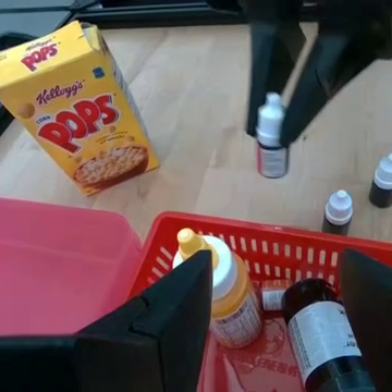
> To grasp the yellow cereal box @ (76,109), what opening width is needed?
7.6 centimeters
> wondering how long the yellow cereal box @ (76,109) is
12.7 centimeters
